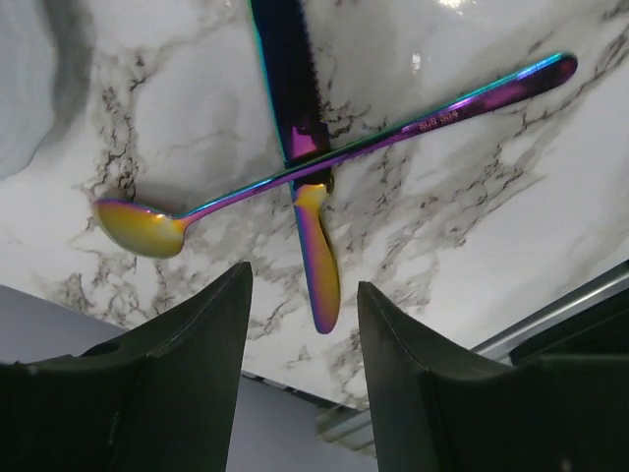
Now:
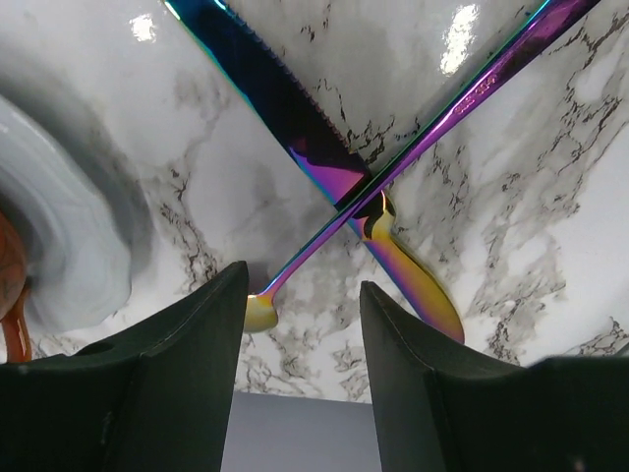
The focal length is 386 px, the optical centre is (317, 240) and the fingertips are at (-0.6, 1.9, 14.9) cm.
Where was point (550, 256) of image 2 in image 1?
[429, 274]
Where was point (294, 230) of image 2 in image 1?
[234, 170]
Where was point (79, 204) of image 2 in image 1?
[19, 37]
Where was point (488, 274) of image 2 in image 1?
[378, 274]
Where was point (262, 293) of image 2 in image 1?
[178, 220]
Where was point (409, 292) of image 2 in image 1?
[311, 268]
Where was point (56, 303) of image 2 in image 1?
out of view
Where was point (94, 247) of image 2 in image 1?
[10, 95]
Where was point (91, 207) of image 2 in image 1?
[33, 50]
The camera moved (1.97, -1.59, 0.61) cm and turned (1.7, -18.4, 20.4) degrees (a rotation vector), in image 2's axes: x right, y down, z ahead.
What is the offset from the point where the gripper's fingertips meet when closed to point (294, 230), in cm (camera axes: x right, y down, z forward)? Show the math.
Match in image 1: (234, 170)
Lens distortion: small
Without the rotation = (234, 170) rotated by (-1.7, 18.4, -20.4) degrees = (340, 194)
Disparity in x = 340 − 294 = 46 px
Pixels from centre = 340 − 317 = 23 px
Depth = (focal length × move right − pixels from centre × move ahead) / disparity = (386 × 1.97 − 23 × 0.61) / 46 = (760.42 − 14.03) / 46 = 746.39 / 46 = 16.2 cm
Right of the camera = (x − centre x) × depth / focal length = (294 − 317) × 16.2 / 386 = -1.0 cm
Down from the camera = (y − centre y) × depth / focal length = (230 − 240) × 16.2 / 386 = -0.4 cm
From the fingertips = (right, down, depth) − fingertips = (-1.0, -0.4, 16.2) − (-0.6, 1.9, 14.9) = (-0.4, -2.3, 1.3) cm
Would the fingertips close on that exact spot? no
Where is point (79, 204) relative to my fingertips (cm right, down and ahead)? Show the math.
Match in image 1: (19, 37)
Lens distortion: small
Without the rotation = (19, 37) rotated by (-1.7, 18.4, -20.4) degrees = (145, 161)
Disparity in x = 145 − 79 = 66 px
Pixels from centre = 145 − 317 = -172 px
Depth = (focal length × move right − pixels from centre × move ahead) / disparity = (386 × 1.97 − (-172) × 0.61) / 66 = (760.42 − (-104.92)) / 66 = 865.34 / 66 = 13.1 cm
Right of the camera = (x − centre x) × depth / focal length = (79 − 317) × 13.1 / 386 = -8.1 cm
Down from the camera = (y − centre y) × depth / focal length = (204 − 240) × 13.1 / 386 = -1.2 cm
From the fingertips = (right, down, depth) − fingertips = (-8.1, -1.2, 13.1) − (-0.6, 1.9, 14.9) = (-7.5, -3.1, -1.8) cm
Would the fingertips close on that exact spot? no
